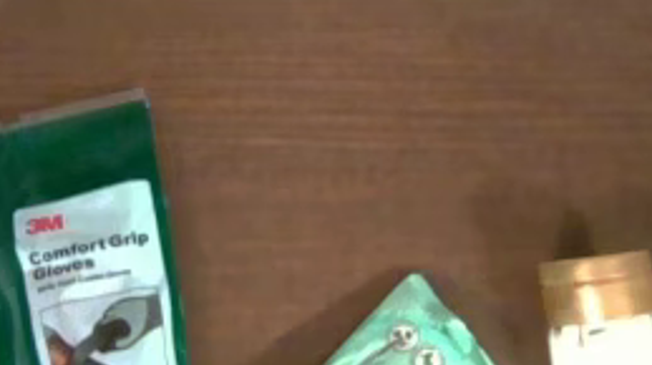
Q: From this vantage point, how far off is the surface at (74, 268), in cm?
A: 35 cm
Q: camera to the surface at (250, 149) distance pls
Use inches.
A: 15 in
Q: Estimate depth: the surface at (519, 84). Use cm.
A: 40 cm
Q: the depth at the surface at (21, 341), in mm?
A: 345 mm
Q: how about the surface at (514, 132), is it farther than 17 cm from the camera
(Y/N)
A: Y
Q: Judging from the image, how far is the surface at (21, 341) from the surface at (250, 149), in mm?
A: 129 mm
